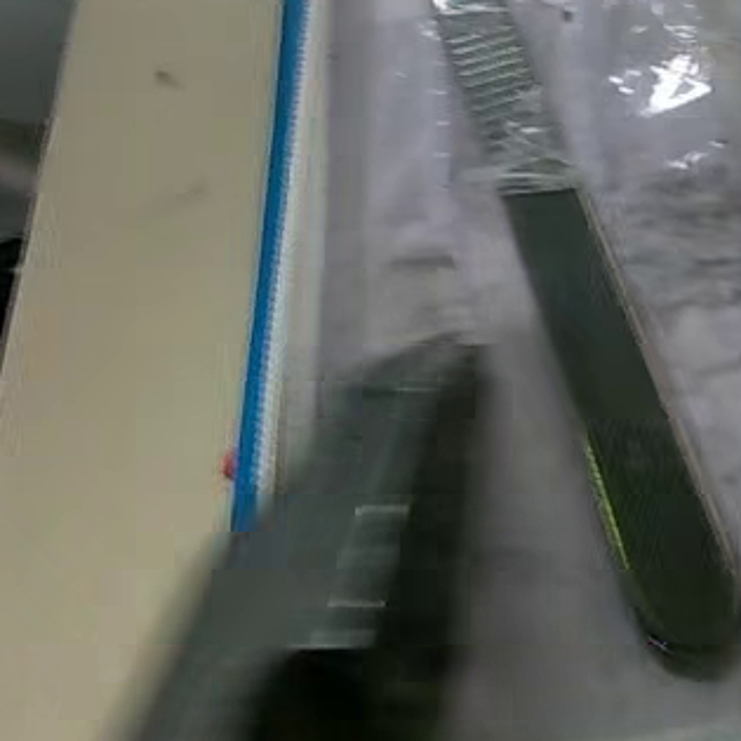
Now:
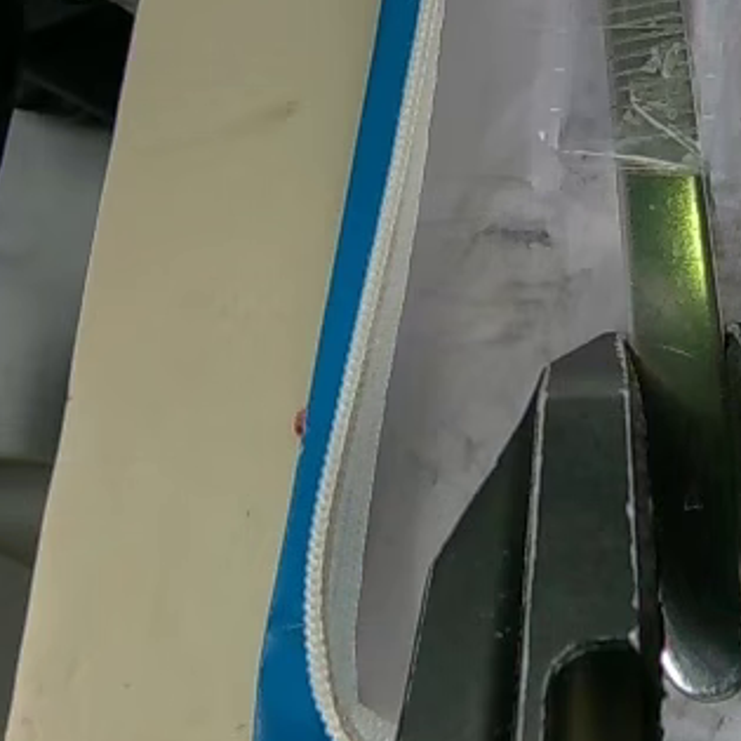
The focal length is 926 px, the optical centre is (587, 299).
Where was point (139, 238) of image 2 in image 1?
[57, 336]
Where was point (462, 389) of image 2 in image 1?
hidden
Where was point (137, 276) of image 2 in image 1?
[57, 371]
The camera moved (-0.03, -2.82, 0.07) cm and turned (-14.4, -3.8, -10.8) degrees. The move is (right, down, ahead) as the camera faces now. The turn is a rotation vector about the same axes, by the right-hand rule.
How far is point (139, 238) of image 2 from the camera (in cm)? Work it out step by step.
Match in image 1: (57, 336)
Lens distortion: small
With the camera's turn undone = (57, 336) rotated by (14.4, 3.8, 10.8) degrees = (143, 9)
Disparity in y = 9 − 238 = -229 px
Pixels from centre = 9 − 299 = -290 px
Depth = (focal length × move down − pixels from centre × move ahead) / disparity = (926 × (-2.82) − (-290) × 0.07) / (-229) = (-2611.32 − (-20.3)) / (-229) = -2591.02 / (-229) = 11.3 cm
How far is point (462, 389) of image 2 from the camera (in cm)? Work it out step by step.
Match in image 1: hidden, so can't triangulate
Depth ≈ 10.3 cm
